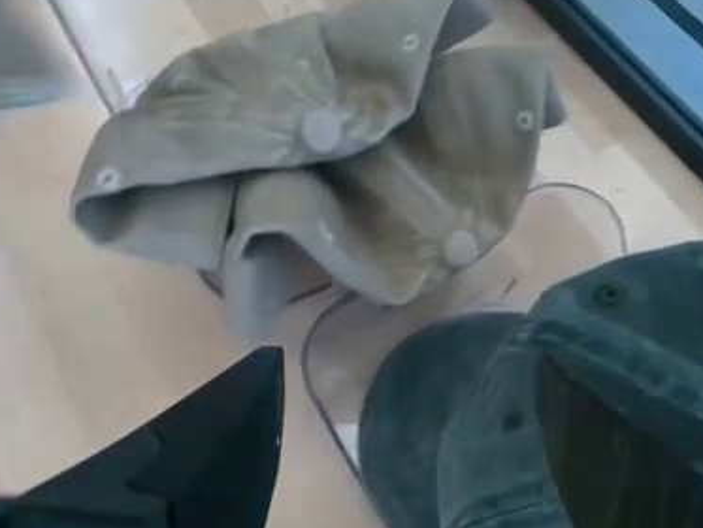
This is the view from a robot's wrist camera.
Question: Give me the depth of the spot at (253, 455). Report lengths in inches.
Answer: ~3 in

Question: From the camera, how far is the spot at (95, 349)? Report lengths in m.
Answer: ~0.35 m

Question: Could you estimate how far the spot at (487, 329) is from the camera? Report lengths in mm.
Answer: ~343 mm

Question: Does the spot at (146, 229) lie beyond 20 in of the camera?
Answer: nope

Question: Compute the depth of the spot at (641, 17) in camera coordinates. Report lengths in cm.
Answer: ~174 cm

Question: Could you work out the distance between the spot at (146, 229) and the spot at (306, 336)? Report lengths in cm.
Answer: ~16 cm

